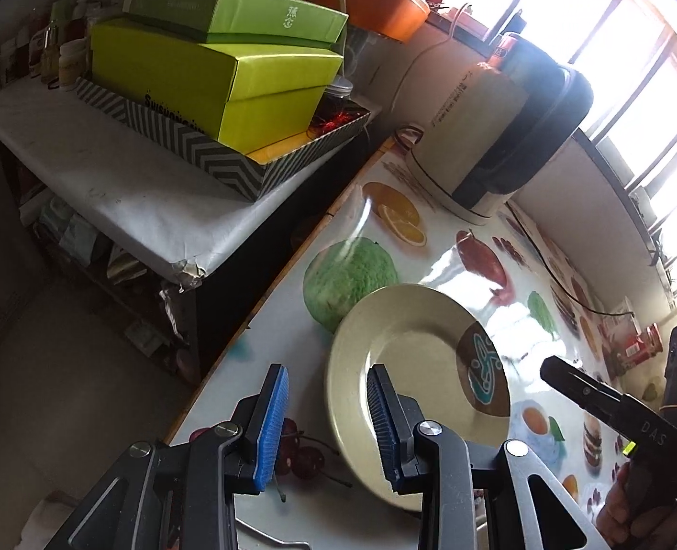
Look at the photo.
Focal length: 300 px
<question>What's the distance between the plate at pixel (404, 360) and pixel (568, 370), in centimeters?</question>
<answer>11.4 centimeters</answer>
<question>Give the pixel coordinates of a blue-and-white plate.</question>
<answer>I don't see the blue-and-white plate anywhere in the frame.</answer>
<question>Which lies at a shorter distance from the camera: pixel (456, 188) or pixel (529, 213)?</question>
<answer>Pixel (456, 188)</answer>
